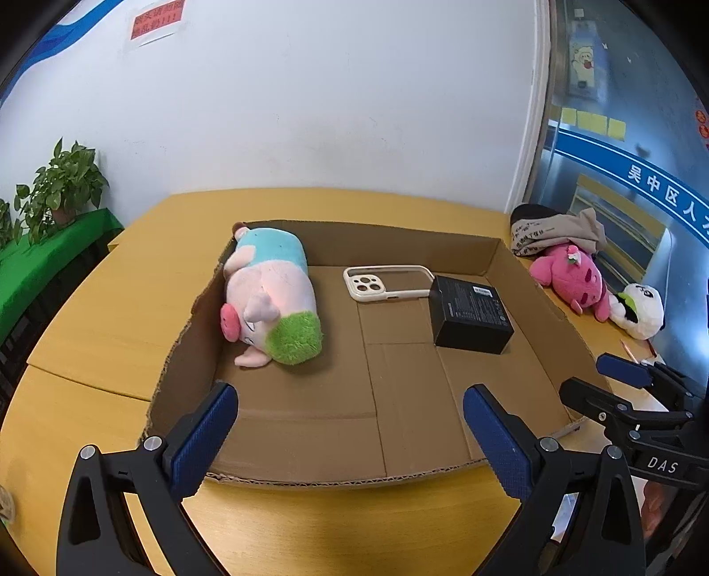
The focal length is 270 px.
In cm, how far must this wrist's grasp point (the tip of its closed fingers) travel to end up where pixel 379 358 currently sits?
17.9

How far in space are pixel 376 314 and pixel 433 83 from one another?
0.798 metres

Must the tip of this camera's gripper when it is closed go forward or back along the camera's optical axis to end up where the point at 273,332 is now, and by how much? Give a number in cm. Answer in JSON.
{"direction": "forward", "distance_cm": 10.8}

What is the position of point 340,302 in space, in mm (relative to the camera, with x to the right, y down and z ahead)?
(-14, -4, 372)

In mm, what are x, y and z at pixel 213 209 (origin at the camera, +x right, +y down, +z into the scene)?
(-371, -260, 642)

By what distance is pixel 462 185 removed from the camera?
0.867 metres

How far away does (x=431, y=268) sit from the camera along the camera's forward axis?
0.464 m

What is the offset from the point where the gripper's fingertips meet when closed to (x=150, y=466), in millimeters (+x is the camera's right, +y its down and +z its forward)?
(-56, 11, -80)

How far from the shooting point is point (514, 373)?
0.299 meters

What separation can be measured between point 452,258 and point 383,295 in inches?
6.77

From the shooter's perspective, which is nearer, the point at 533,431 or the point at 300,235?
the point at 533,431

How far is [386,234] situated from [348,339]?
18.8cm

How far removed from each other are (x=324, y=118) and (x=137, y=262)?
2.152 feet

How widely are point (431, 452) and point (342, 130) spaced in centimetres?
85.1

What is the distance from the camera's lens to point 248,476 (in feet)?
0.604

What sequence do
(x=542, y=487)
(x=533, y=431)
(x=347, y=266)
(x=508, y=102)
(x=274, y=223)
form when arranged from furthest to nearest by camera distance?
(x=508, y=102) → (x=347, y=266) → (x=274, y=223) → (x=533, y=431) → (x=542, y=487)

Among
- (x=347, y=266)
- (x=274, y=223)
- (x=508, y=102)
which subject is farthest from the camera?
(x=508, y=102)

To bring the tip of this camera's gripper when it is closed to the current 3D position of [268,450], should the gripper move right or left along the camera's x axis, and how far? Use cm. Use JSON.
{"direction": "left", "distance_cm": 7.1}

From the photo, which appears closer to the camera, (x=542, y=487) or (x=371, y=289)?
(x=542, y=487)

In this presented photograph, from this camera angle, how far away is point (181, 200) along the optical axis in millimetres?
710

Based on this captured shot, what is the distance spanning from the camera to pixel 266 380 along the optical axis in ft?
0.861

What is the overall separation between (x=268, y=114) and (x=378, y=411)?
0.848 metres

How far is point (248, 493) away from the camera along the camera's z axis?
0.576 feet

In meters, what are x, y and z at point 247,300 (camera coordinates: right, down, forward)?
(-0.094, -0.004, 0.238)

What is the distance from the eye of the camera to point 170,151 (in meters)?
0.664

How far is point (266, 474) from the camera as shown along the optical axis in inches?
7.42

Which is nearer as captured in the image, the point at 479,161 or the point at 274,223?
the point at 274,223
